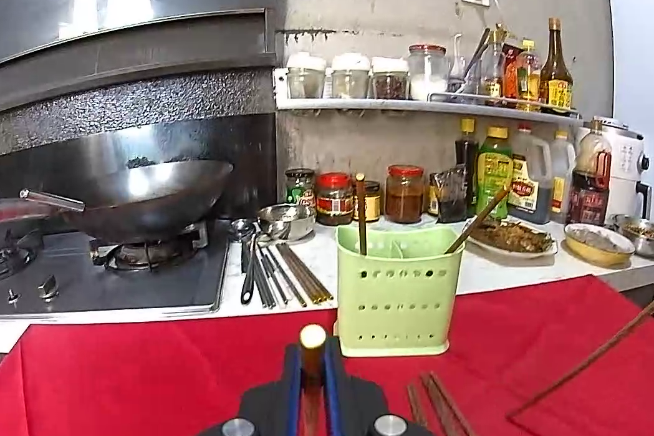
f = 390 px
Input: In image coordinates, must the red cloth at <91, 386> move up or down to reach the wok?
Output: Up
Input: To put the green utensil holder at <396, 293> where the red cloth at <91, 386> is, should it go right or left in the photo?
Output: Left
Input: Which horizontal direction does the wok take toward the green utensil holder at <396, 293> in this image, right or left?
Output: Right
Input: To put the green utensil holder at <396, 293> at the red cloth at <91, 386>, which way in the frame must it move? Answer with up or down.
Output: Down
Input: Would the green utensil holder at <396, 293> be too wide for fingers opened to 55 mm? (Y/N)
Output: Y
